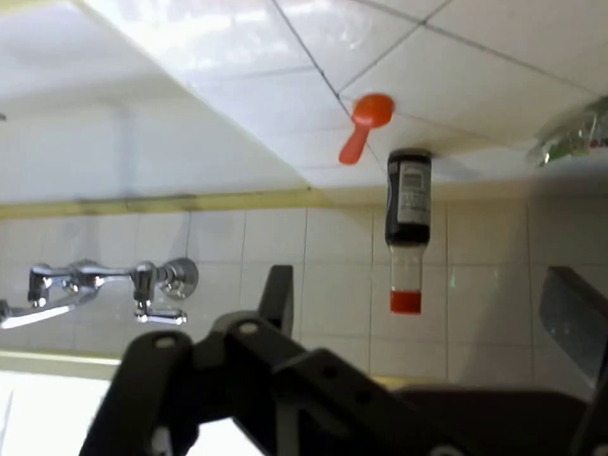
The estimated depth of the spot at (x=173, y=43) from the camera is 0.306 m.
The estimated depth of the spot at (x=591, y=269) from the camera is 0.598 m.
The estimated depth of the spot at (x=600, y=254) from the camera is 0.598 m.
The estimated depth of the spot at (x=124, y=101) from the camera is 0.792 m.
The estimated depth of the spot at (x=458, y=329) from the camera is 0.643 m.
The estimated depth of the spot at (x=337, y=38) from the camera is 0.291 m.
